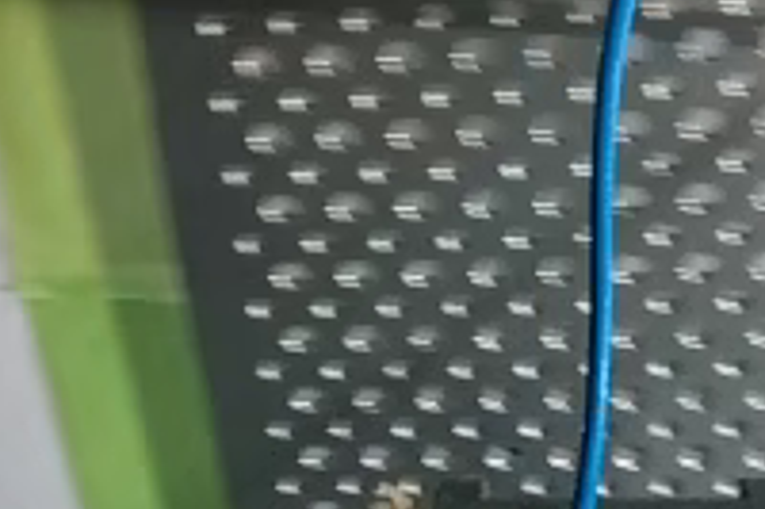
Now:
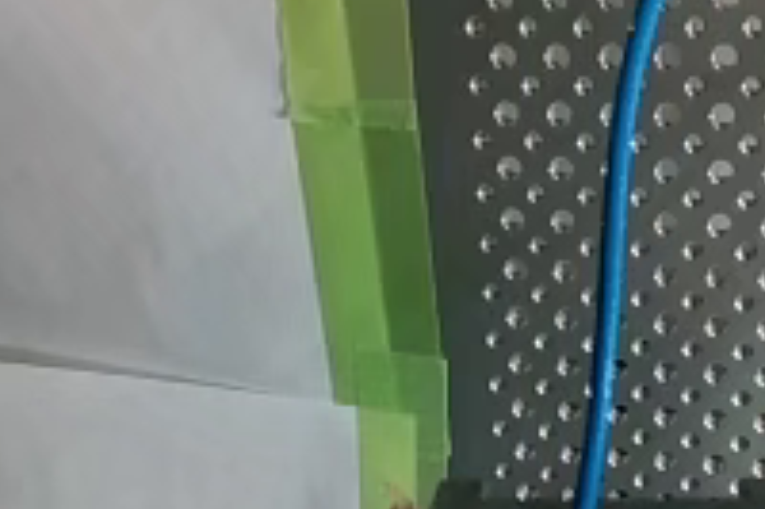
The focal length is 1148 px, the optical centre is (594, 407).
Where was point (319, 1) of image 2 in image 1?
[36, 151]
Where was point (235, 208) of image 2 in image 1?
out of view
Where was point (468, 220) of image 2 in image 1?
[253, 405]
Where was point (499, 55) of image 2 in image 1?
[271, 210]
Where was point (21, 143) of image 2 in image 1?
out of view
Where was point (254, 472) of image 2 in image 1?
out of view
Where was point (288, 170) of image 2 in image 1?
[22, 352]
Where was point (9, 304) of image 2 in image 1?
out of view
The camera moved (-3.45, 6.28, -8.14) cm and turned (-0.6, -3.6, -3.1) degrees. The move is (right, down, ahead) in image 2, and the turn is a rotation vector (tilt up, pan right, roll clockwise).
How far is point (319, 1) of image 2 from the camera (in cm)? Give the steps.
Same point in image 1: (36, 151)
Lens distortion: small
With the camera's turn undone = (36, 151) rotated by (0.6, 3.6, 3.1) degrees = (136, 118)
Parallax in x = 136 − 319 = -183 px
Pixels from centre = 136 − 594 = -458 px
Depth = (focal length × move right − pixels from centre × move ahead) / parallax = (1148 × (-3.45) − (-458) × (-8.14)) / (-183) = (-3960.6 − 3728.12) / (-183) = -7688.72 / (-183) = 42.0 cm
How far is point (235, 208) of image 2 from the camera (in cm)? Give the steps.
Same point in image 1: out of view, so can't triangulate
Depth by eye ≈ 46.3 cm
